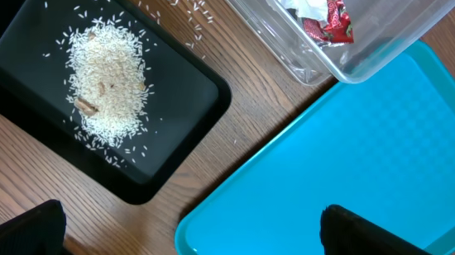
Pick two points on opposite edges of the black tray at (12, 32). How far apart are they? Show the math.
Actual size ~ 20.6 cm
Opposite edges: (42, 142), (137, 8)
Apparent size = sqrt((137 - 42)**2 + (142 - 8)**2) = 164 px
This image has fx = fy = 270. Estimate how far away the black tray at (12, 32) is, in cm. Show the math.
Depth = focal length * actual size / apparent size = 270 * 20.6 / 164 = 33.9 cm
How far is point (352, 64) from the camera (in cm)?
31.6
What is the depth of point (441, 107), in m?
0.348
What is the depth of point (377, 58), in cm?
24.5
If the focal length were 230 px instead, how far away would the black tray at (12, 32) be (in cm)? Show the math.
Depth = focal length * actual size / apparent size = 230 * 20.6 / 164 = 28.9 cm
